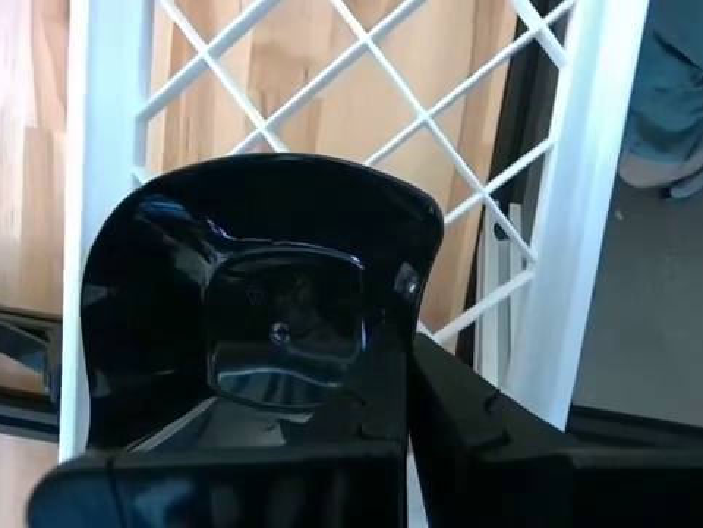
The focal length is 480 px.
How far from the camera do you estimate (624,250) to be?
40.09 inches

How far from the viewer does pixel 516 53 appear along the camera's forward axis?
0.247 meters

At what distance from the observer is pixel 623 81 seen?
10.7cm

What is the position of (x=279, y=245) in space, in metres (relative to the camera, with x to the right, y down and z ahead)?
(-0.018, -0.004, 0.117)

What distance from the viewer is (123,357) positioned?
120 mm

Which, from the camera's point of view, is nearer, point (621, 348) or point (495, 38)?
point (495, 38)

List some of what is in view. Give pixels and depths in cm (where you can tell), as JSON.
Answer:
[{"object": "white wire basket", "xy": [582, 220]}, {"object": "mini plate", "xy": [283, 317], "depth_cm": 12.0}]

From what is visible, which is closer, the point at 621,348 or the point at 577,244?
the point at 577,244

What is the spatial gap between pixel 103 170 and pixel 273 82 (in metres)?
0.159

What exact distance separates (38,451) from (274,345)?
0.889ft

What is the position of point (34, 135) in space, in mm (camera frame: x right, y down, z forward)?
(-189, -76, 286)

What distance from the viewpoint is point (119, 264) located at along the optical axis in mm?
117

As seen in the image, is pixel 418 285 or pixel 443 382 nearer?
pixel 443 382

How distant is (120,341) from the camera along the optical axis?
4.72 inches

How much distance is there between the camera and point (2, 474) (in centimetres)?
31.1

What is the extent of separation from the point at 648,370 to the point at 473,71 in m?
1.065

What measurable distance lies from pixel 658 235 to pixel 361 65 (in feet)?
3.265

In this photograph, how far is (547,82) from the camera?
24.8 cm
